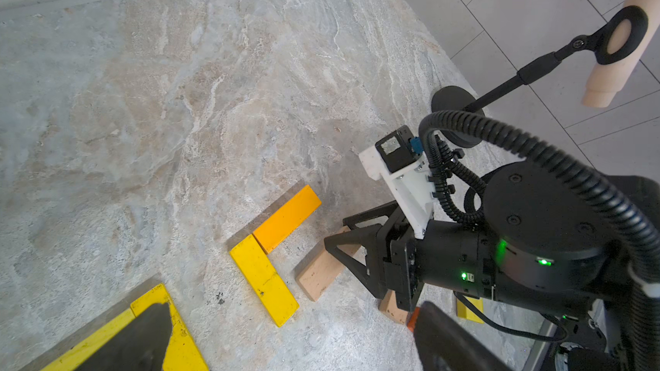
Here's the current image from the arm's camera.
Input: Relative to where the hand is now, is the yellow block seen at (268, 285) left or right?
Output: Hmm, left.
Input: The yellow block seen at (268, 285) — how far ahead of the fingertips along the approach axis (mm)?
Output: That'd be 127 millimetres.
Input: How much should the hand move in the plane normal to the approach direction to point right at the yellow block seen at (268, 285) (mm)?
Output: Move the gripper 25 millimetres left and 141 millimetres down.
